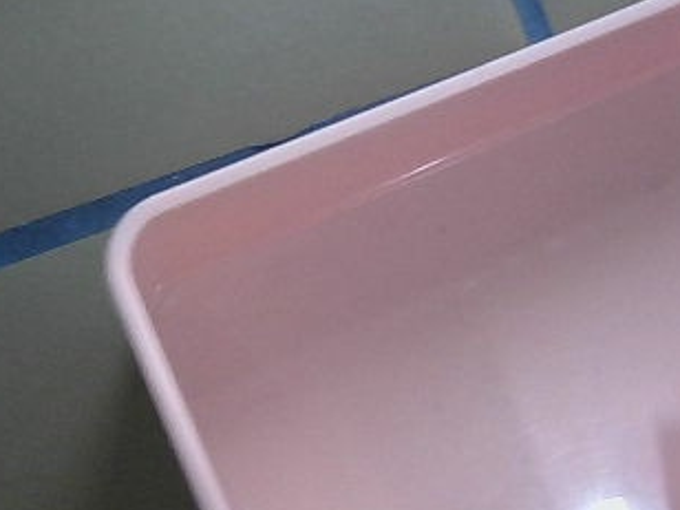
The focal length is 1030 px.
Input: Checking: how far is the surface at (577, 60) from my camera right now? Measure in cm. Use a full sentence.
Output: Relative to the camera, the surface at (577, 60) sits at a depth of 26.3 cm.
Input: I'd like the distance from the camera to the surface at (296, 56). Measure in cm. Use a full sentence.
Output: The distance between the lens and the surface at (296, 56) is 33.2 cm.
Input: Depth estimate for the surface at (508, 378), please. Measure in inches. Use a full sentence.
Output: From where the picture was taken, the surface at (508, 378) is about 13.1 in away.
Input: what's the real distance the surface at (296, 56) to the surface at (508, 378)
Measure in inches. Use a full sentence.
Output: In the real scene, the surface at (296, 56) and the surface at (508, 378) are separated by 4.9 in, point to point.
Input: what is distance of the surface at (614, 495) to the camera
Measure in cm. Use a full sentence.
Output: The surface at (614, 495) lies at roughly 33.6 cm from the camera.
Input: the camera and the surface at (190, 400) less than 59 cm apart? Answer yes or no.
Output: yes
